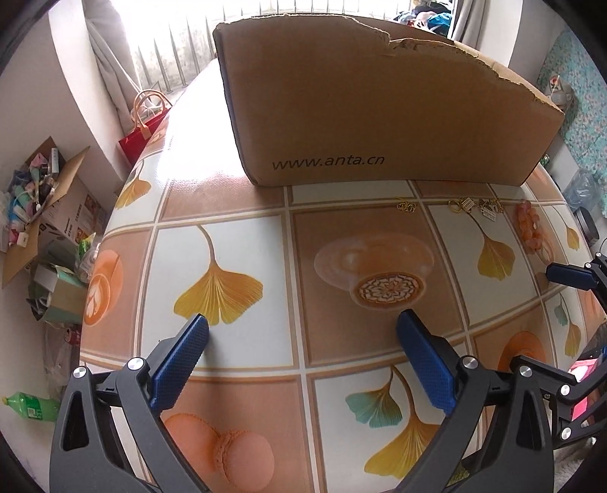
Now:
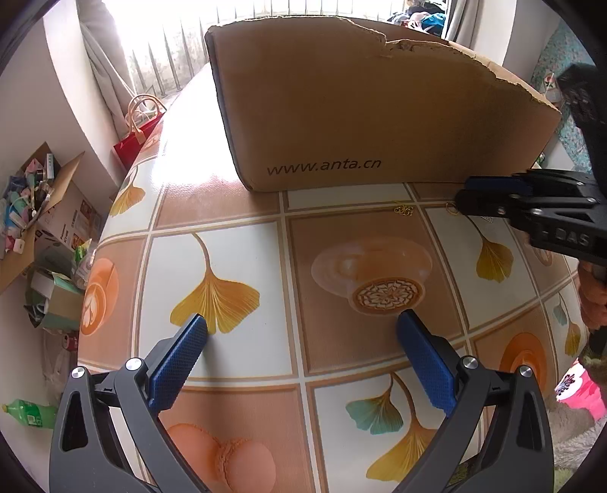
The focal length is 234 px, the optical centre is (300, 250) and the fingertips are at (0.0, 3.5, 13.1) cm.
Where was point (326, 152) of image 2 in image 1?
[330, 148]
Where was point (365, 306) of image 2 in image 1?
[366, 300]
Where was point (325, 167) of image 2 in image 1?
[329, 162]
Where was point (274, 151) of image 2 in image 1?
[279, 146]
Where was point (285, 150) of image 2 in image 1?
[290, 145]
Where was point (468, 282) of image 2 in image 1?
[468, 279]
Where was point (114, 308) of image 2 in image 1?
[117, 300]
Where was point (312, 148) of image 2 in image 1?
[316, 143]
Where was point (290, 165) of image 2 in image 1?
[295, 160]
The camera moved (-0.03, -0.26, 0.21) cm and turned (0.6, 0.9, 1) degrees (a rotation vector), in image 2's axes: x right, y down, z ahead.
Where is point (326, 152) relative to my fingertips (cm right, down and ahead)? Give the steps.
Match in image 1: (330, 148)
Lens distortion: small
With the camera's turn undone = (330, 148) rotated by (-0.6, -0.9, -1) degrees = (324, 151)
Disparity in x = 324 − 326 = -2 px, too small to triangulate
Depth ≈ 13.2 cm
Right of the camera ≈ 1.6 cm
Down from the camera ≈ -5.9 cm
Offset = (right, down, depth) − fingertips = (1.6, -5.9, 13.2) − (0.0, 3.5, 13.1) = (1.6, -9.4, 0.1) cm
Between the fingers? no
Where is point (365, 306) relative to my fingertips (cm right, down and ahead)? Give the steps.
Match in image 1: (366, 300)
Lens distortion: small
With the camera's turn undone = (366, 300) rotated by (-0.6, -0.9, -1) degrees = (363, 301)
Disparity in y = 301 − 306 = -5 px, too small to triangulate
Depth ≈ 11.7 cm
Right of the camera ≈ 3.4 cm
Down from the camera ≈ 3.0 cm
Offset = (right, down, depth) − fingertips = (3.4, 3.0, 11.7) − (0.0, 3.5, 13.1) = (3.4, -0.5, -1.4) cm
Between the fingers? maybe
